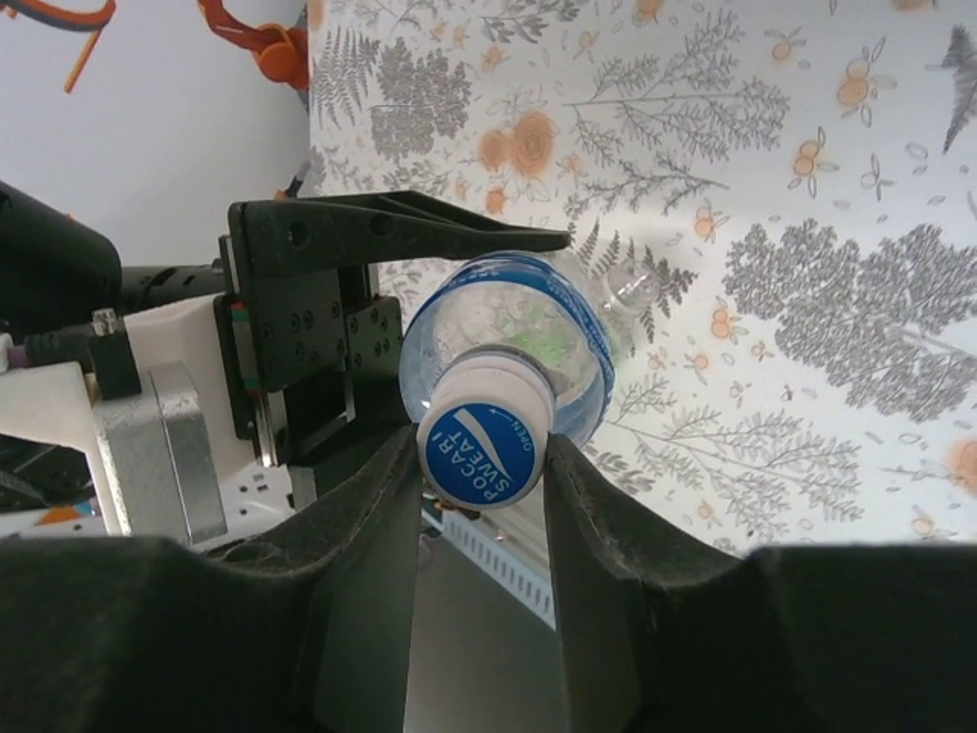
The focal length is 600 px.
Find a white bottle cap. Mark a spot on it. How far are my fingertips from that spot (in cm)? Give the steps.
Where the fingertips would meet: pixel (484, 441), depth ≈ 14.9 cm
White bottle cap: pixel (486, 426), depth ≈ 13.0 cm
Ahead = object depth - fingertip depth = 13.0 - 14.9 = -1.9 cm
Right of the fingertips ≈ 0.1 cm
Down from the fingertips ≈ -0.6 cm
Distance = sqrt(ahead^2 + right^2 + down^2) = sqrt((-1.9)^2 + 0.1^2 + (-0.6)^2) = 2.0 cm
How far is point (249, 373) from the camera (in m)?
0.195
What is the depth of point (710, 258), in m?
0.347
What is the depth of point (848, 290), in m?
0.296
